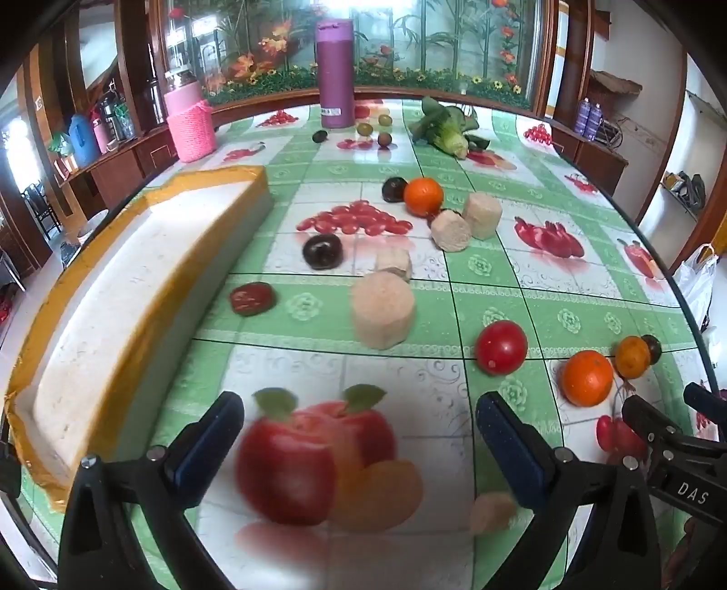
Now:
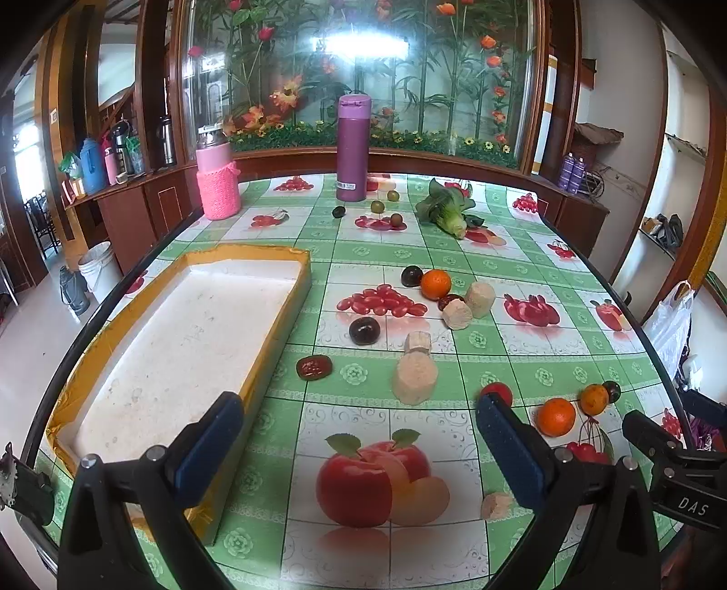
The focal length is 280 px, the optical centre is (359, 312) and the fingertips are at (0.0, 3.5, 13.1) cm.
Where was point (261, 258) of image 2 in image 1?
[216, 184]
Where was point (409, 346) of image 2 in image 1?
[378, 267]
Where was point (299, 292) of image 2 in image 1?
[248, 210]
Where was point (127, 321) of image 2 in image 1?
[79, 273]
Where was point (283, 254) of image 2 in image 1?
[238, 175]
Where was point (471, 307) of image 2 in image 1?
[470, 223]
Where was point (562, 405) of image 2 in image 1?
[596, 361]
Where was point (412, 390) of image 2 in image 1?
[375, 327]
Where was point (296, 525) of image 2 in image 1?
[211, 510]
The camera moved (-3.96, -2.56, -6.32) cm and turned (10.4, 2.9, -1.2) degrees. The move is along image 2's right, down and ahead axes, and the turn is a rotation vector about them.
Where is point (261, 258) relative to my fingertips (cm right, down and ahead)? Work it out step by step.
Match in image 1: (216, 184)
Lens distortion: too large to triangulate
Depth ≈ 30.7 cm
Right of the camera ≈ -11.4 cm
Down from the camera ≈ -6.3 cm
Offset = (right, down, depth) - fingertips = (-11.4, -6.3, 30.7) - (0.0, 3.5, 13.1) = (-11.4, -9.8, 17.6) cm
If I closed now, would that point be between the fingertips? no
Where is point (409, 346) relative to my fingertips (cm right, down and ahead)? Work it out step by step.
Match in image 1: (378, 267)
Lens distortion: small
Without the rotation = (378, 267) rotated by (-10.4, -2.9, 1.2) degrees = (364, 319)
Shift in x = 364 - 409 = -45 px
Pixels from centre = 364 - 359 = 5 px
Depth = (focal length · move right - pixels from centre · move ahead) / shift = (280 · (-3.96) - 5 · (-6.32)) / (-45) = (-1108.8 - (-31.6)) / (-45) = -1077.2 / (-45) = 23.9 cm
Right of the camera = (x - centre x) · depth / focal length = (409 - 359) · 23.9 / 280 = 4.3 cm
Down from the camera = (y - centre y) · depth / focal length = (346 - 312) · 23.9 / 280 = 2.9 cm
Offset = (right, down, depth) - fingertips = (4.3, 2.9, 23.9) - (0.0, 3.5, 13.1) = (4.3, -0.6, 10.8) cm
If I closed now, would that point be between the fingertips? no
